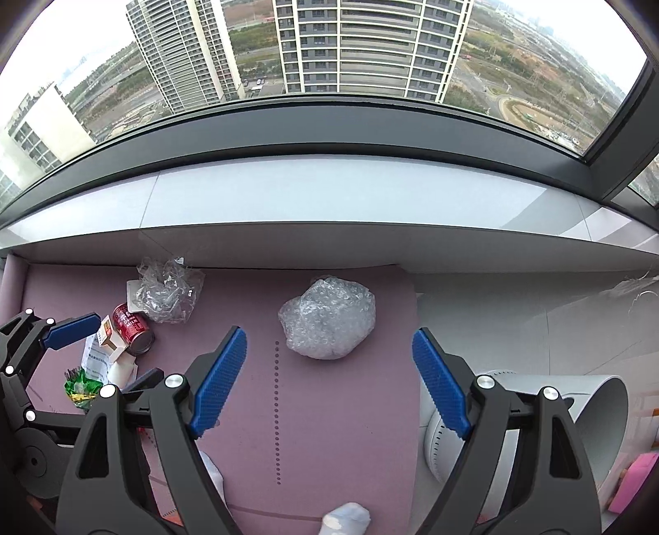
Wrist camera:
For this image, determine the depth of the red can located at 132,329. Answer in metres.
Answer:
0.337 metres
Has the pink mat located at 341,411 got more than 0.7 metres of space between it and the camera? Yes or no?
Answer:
no
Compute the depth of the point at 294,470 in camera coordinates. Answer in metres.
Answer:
0.306 metres
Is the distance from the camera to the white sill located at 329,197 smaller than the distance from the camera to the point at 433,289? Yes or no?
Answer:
yes
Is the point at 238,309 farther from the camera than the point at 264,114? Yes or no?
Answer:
yes
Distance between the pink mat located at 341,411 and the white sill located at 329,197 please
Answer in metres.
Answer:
0.308 metres
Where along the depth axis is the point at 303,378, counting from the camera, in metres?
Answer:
0.362 metres
